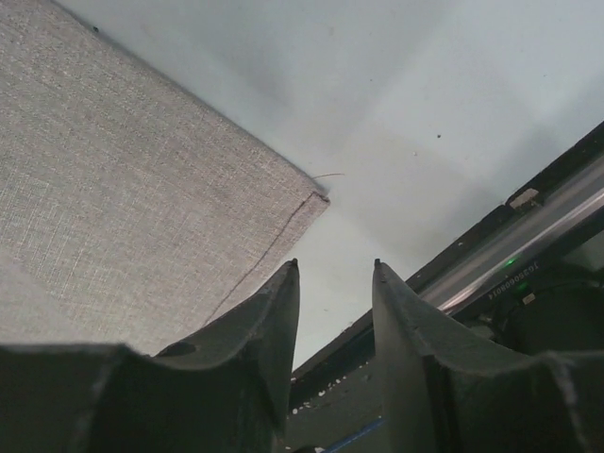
<question>Would you say pixel (392, 193) sits under 30cm away from the camera?</question>
<answer>Yes.</answer>
<question>pixel (134, 112) further from lens than pixel (426, 261)</question>
<answer>No.</answer>
<question>Please compute the straight-line distance between pixel (134, 112) and pixel (160, 58).</question>
<answer>2.7cm.</answer>
<question>Any idea how far pixel (6, 182) is from pixel (426, 261)?</question>
<answer>21.2cm.</answer>
<question>For this image, determine the depth of pixel (6, 182).</question>
<answer>20.4cm.</answer>
<question>How far off is pixel (562, 340) from whoever took this picture?</question>
<answer>18.5cm.</answer>
<question>From where this photo was taken, how far away is pixel (310, 319)?</question>
<answer>25.1cm.</answer>
<question>Camera-to-pixel (160, 58) range?</question>
<answer>16.6cm.</answer>
